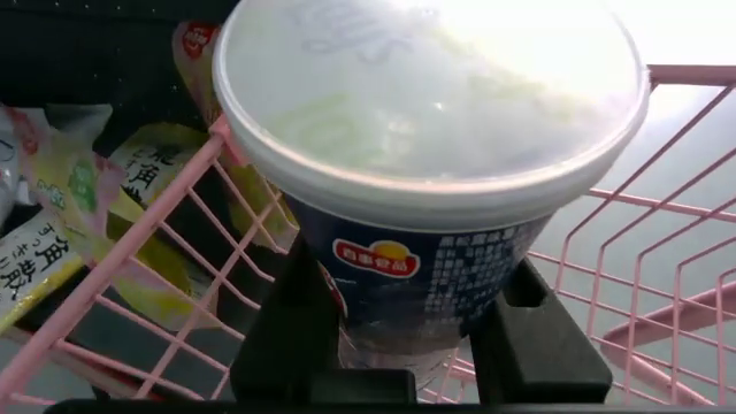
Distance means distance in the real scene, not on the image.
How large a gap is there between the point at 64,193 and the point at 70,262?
19.3 centimetres

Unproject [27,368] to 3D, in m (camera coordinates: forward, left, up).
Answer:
(0.133, 0.119, -0.056)

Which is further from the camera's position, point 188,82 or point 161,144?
point 161,144

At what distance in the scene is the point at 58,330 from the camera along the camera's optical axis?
5.43 inches

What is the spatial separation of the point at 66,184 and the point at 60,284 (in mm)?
217

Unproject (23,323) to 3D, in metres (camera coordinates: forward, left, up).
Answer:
(0.386, 0.349, -0.116)

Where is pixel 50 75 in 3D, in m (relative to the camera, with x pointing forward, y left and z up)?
(0.556, 0.467, 0.201)

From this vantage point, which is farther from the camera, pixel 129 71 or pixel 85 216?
pixel 129 71

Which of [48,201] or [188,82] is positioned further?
[188,82]

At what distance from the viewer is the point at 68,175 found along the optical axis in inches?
9.59

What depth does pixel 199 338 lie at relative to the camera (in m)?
0.36

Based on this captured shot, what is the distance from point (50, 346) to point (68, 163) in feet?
0.50

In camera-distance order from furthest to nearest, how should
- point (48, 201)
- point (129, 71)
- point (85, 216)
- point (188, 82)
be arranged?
1. point (129, 71)
2. point (188, 82)
3. point (48, 201)
4. point (85, 216)

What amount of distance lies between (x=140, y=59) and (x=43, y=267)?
9.93 inches

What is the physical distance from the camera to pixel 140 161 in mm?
480

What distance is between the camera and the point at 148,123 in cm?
53.7

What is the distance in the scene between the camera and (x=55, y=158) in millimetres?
254

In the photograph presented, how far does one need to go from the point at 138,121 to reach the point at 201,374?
398 mm

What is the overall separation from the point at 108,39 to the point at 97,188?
0.31 metres

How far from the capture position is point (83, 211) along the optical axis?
9.12 inches

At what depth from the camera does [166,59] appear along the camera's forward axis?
0.41m

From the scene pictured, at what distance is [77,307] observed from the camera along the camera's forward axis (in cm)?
14.2

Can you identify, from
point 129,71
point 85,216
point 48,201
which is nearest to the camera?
point 85,216
